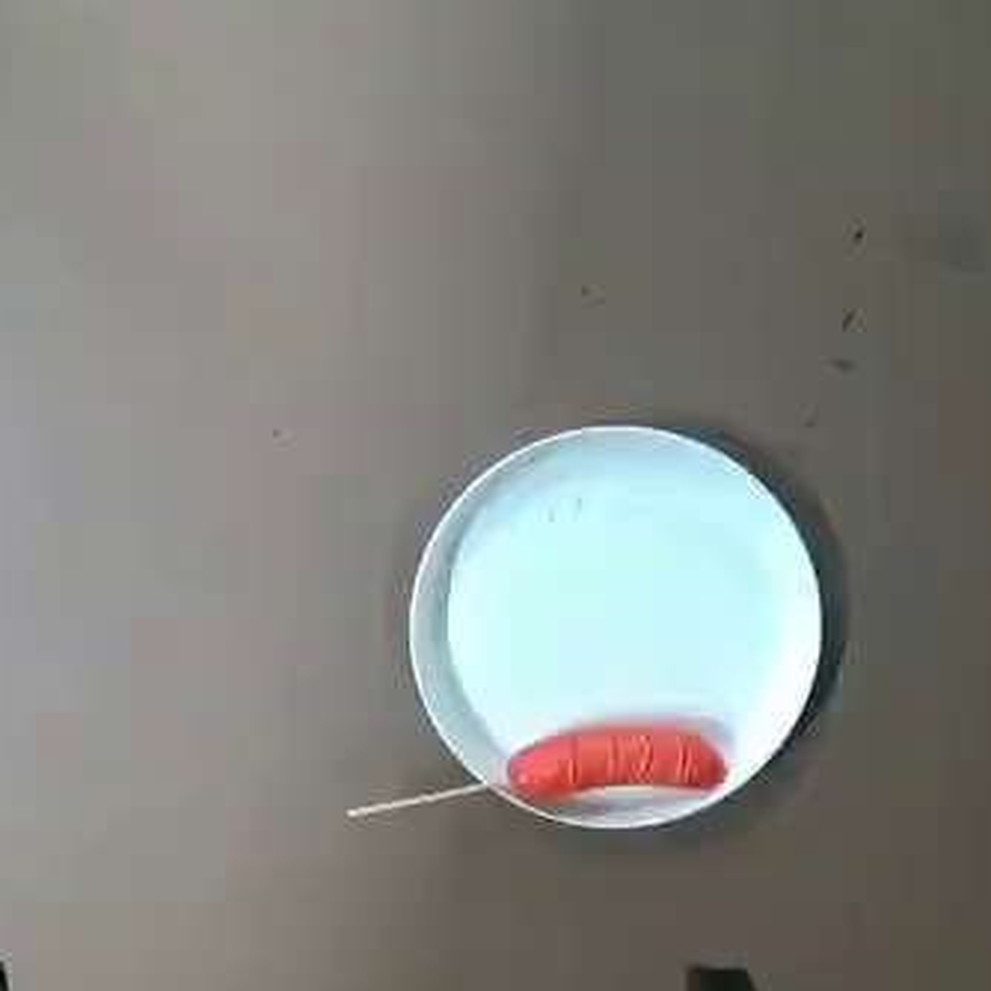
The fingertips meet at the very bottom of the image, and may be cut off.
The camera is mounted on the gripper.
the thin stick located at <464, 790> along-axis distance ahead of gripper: 38 cm
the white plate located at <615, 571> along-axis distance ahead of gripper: 38 cm
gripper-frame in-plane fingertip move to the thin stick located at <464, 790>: right: 3 cm; down: 9 cm
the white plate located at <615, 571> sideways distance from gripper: right: 10 cm
